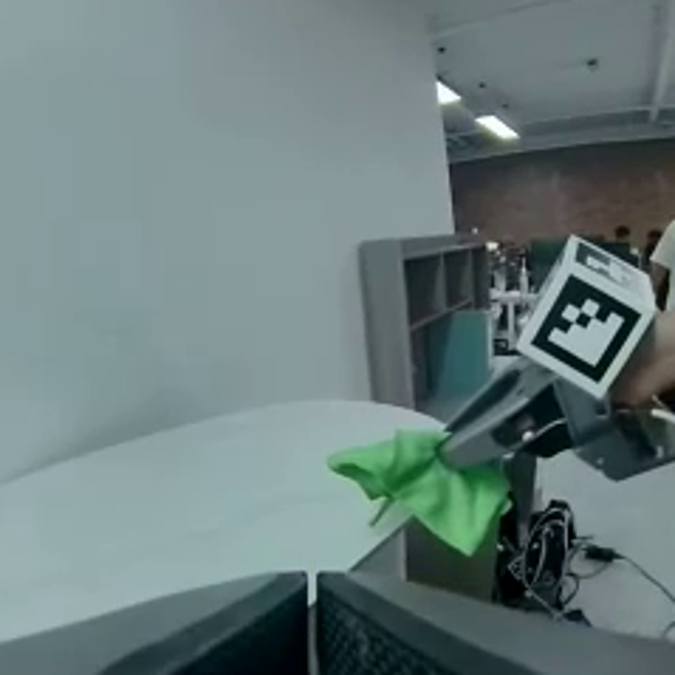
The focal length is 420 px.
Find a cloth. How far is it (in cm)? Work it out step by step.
Location: (427, 484)
Endpoints: (406, 519), (434, 430)
Apparent span = sqrt((434 - 406)^2 + (519 - 430)^2) = 93 px
Real span: about 7.8 cm
Distance from the camera = focal length * real span / apparent span = 420 * 7.8 / 93 = 35.2 cm
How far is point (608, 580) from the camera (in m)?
1.335
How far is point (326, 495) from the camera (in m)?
0.484
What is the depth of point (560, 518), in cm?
127.1
